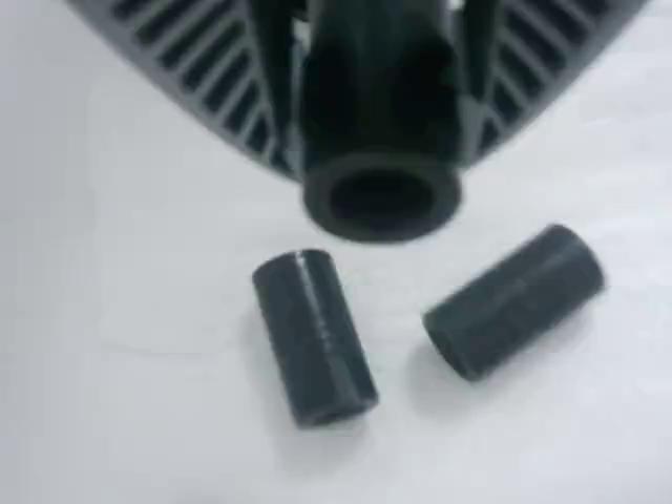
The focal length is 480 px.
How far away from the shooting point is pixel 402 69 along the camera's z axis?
0.249ft

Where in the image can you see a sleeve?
(382,194)

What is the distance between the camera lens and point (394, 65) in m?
0.076
